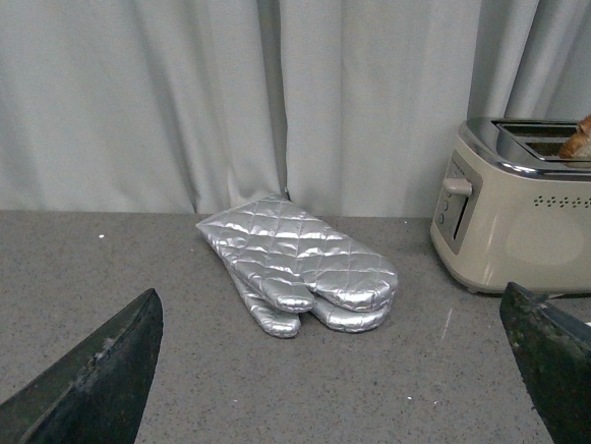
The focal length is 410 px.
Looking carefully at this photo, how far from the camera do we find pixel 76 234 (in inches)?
24.12

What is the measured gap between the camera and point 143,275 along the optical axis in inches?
21.30

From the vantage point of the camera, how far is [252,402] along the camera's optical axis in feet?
1.27

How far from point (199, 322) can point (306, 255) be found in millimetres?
160

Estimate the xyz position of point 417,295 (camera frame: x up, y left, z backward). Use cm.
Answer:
(-9.5, -15.7, -52.4)

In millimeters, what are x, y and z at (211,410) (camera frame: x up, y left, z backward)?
(-178, 80, -378)

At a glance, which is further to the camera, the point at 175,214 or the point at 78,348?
the point at 175,214

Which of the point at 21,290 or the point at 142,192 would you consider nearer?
the point at 21,290

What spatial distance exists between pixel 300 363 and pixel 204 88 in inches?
15.55

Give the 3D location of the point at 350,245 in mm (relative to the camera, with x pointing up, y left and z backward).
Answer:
(-32, -73, -543)

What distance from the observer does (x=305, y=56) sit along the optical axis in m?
0.53

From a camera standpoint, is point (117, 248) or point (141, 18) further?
point (117, 248)

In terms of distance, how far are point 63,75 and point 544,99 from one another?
0.69 metres

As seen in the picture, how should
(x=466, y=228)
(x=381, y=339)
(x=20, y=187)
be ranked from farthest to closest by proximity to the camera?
(x=20, y=187), (x=466, y=228), (x=381, y=339)

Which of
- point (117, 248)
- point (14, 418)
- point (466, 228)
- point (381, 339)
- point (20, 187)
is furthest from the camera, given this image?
point (20, 187)

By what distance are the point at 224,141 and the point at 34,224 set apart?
0.33 metres

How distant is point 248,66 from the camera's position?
1.772 ft

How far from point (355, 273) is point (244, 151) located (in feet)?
0.84

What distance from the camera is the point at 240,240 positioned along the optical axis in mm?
559

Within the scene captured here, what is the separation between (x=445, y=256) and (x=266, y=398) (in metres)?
0.31

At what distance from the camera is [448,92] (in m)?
0.56

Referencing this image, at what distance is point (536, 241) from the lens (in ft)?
1.54

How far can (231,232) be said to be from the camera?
1.869 ft
